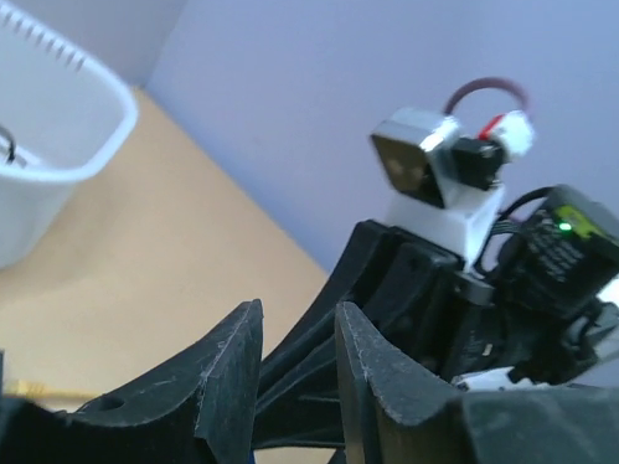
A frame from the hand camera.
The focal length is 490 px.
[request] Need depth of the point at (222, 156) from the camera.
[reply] 93.7 centimetres.
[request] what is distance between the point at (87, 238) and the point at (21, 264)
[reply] 8.8 centimetres.
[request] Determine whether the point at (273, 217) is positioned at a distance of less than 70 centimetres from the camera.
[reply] No.
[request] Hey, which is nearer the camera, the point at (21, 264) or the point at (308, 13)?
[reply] The point at (21, 264).
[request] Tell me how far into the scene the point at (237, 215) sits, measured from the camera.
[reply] 80.2 centimetres.
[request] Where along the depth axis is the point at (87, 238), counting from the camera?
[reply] 55.5 centimetres.
